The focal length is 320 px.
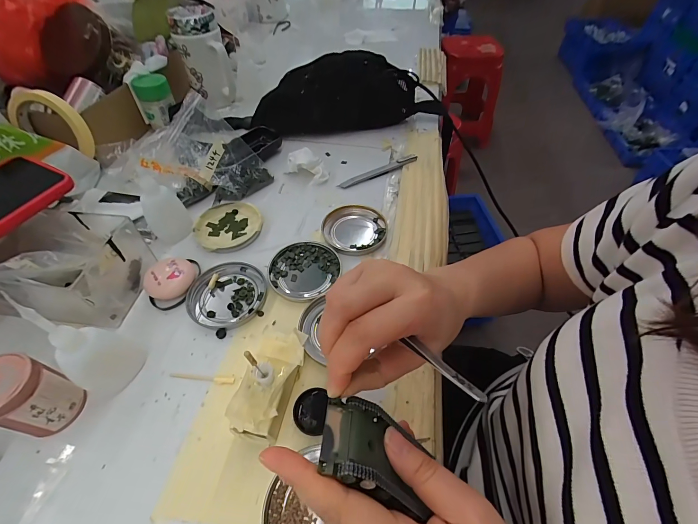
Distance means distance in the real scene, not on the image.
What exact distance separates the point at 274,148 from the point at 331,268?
258 millimetres

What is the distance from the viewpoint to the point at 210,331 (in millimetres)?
313

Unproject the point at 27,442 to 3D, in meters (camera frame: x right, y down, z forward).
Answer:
(-0.255, 0.143, 0.254)

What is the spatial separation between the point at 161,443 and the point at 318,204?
0.995 feet

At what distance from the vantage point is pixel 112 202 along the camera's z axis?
1.379 feet

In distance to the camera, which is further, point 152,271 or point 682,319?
point 152,271

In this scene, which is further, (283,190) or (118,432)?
(283,190)

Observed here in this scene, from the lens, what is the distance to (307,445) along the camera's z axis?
24.8cm

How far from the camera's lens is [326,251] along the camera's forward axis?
37.4 centimetres

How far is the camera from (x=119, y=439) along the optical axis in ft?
0.845

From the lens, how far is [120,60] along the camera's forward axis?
0.488m

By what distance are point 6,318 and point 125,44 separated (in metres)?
0.451

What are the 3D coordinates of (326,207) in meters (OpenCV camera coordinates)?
(-0.030, -0.073, 0.430)

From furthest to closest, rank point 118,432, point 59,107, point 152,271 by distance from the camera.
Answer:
point 59,107, point 152,271, point 118,432

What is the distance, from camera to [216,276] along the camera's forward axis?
348 mm

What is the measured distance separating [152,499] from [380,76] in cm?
58.8

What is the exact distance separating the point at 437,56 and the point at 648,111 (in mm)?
2063

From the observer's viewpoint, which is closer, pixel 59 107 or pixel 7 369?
pixel 7 369

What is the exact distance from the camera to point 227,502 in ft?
0.759

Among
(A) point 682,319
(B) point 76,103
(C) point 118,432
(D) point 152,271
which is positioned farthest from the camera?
(B) point 76,103

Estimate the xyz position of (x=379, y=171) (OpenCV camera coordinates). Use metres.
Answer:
(0.044, -0.134, 0.472)

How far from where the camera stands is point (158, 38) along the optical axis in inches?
21.22

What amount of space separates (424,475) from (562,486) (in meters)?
0.093
